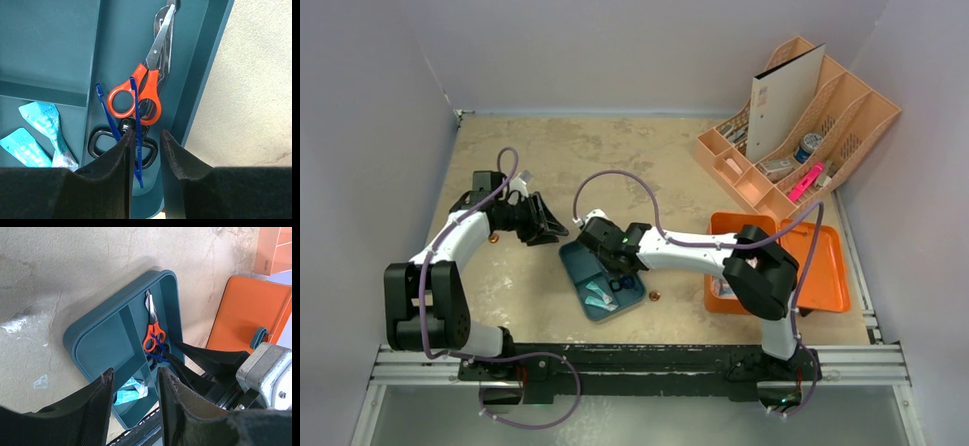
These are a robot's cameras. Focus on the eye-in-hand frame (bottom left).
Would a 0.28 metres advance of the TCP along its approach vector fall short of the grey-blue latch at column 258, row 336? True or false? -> false
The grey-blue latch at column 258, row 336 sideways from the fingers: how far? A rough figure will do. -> right by 8 inches
